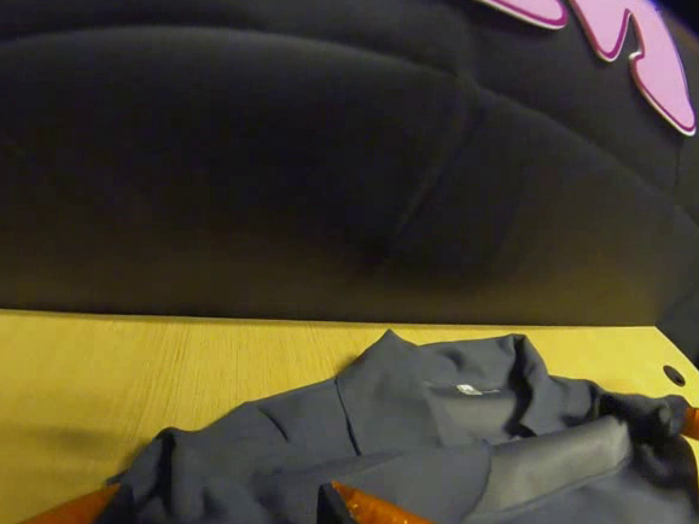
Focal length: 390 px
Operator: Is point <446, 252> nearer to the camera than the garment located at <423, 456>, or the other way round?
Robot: garment located at <423, 456>
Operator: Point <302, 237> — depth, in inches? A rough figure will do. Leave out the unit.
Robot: 11
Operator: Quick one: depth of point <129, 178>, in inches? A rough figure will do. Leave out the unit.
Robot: 8
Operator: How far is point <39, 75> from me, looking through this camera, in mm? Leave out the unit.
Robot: 137
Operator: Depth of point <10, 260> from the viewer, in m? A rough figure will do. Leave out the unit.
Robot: 0.22
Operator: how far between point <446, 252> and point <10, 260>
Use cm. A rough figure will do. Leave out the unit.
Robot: 35
